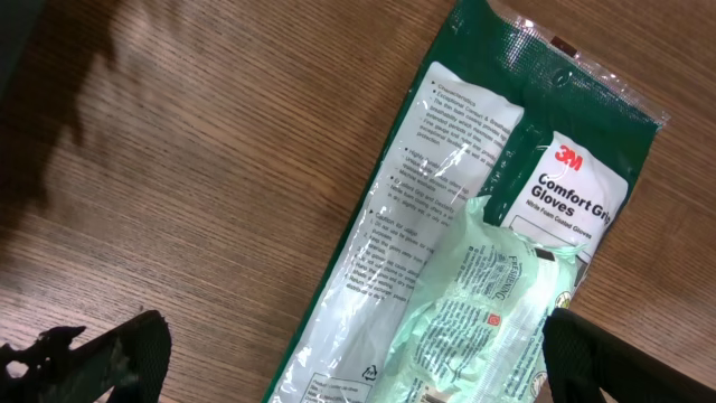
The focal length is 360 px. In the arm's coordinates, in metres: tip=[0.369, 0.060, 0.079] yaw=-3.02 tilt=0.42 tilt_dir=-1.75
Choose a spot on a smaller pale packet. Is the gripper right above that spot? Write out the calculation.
Smaller pale packet: at (496, 280)
Spot straight below the gripper: (334, 258)
Error right in the image ≈ 0.064 m
Error up in the image ≈ -0.001 m
Image right, in the arm's axes = (cos(yaw), sin(yaw)) = (cos(-3.02), sin(-3.02)) = (-0.993, -0.121)
Image up, in the arm's axes = (-sin(yaw), cos(yaw)) = (0.121, -0.993)
Move = error right × image right + error up × image up = 0.064 × (-0.993, -0.121) + (-0.001) × (0.121, -0.993) = (-0.064, -0.007) m
New position = tip + move = (0.369, 0.060) + (-0.064, -0.007) = (0.305, 0.053) m
Distance to move = √((-0.064)² + (-0.007)²) = 0.064 m
Lined up (within 0.02 m)? 0.064 ≥ 0.02, so no
